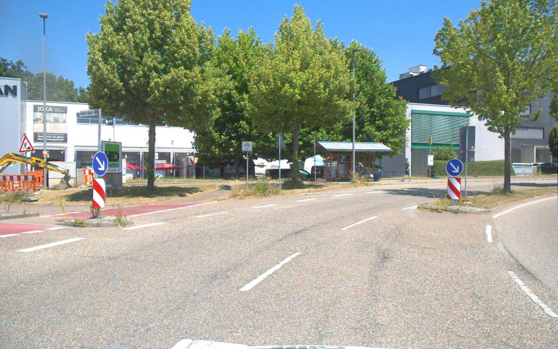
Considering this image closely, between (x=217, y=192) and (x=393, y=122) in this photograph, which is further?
(x=393, y=122)

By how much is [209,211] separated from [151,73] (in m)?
8.03

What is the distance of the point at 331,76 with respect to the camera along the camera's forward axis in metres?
23.1

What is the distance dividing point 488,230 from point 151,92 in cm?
1560

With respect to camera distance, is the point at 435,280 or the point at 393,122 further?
the point at 393,122

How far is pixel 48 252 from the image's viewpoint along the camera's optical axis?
7992 millimetres

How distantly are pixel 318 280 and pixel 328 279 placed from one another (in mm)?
190

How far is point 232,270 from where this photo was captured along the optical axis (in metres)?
6.98

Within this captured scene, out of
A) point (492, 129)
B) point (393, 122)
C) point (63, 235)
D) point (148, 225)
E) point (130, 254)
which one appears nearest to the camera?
point (130, 254)

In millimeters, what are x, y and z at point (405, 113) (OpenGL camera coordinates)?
(10206, 4679, -39382)

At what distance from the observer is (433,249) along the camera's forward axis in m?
9.20

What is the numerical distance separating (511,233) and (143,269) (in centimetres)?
900

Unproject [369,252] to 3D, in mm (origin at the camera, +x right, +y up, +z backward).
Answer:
(1601, -1432, -8734)

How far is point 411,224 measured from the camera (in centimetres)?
1295

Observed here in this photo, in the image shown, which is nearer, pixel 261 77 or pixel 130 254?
pixel 130 254

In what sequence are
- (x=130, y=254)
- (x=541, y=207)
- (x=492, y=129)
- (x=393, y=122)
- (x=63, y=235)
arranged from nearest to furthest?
(x=130, y=254) < (x=63, y=235) < (x=541, y=207) < (x=492, y=129) < (x=393, y=122)

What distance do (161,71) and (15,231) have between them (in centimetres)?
1152

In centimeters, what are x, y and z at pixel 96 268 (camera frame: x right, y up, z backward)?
(-276, -136, -692)

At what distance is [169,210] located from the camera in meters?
16.4

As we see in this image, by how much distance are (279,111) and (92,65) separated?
9.28 metres

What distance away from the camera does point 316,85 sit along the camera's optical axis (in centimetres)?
2312

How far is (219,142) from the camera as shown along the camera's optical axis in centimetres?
3323

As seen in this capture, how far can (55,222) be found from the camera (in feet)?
40.9
